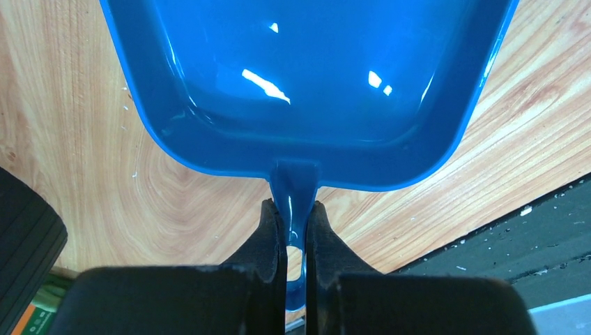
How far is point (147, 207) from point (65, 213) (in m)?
0.074

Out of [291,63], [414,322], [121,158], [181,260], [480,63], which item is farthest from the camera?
[181,260]

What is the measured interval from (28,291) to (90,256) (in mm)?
67

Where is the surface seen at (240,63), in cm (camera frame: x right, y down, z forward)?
(-2.4, -4.3, 12.1)

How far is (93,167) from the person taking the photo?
183 millimetres

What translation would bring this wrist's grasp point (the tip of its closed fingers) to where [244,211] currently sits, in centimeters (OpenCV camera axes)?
(-3.6, 1.0, 5.0)

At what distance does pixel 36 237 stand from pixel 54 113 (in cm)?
11.2

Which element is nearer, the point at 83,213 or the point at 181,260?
the point at 83,213

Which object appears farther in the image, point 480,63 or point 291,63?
point 291,63

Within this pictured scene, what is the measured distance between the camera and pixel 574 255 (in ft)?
0.617

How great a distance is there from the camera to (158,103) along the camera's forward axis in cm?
11.8

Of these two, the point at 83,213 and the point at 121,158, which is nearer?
the point at 121,158

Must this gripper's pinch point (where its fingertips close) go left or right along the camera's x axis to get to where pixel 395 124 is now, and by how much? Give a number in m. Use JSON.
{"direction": "right", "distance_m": 0.041}

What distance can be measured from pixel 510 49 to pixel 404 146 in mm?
50

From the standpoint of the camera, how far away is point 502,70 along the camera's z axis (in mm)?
113

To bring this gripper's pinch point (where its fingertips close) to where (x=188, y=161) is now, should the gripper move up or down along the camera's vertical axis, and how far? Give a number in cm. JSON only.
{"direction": "up", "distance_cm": 2.1}

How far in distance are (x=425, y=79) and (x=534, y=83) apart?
1.68 inches

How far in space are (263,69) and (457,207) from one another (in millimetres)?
134

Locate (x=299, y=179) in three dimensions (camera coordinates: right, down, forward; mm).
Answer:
(-1, 3, 126)

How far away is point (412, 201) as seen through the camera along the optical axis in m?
0.174

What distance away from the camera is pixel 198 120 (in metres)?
0.135

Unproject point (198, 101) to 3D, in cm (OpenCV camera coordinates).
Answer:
(-4.5, -3.0, 13.2)

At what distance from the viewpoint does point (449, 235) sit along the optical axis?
0.195 meters

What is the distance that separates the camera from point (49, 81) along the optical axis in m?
0.139

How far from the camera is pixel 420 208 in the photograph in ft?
0.583

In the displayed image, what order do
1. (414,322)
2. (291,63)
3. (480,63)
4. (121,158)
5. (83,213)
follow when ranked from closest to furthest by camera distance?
(414,322) → (480,63) → (291,63) → (121,158) → (83,213)

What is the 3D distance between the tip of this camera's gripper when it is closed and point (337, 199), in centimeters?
3.9
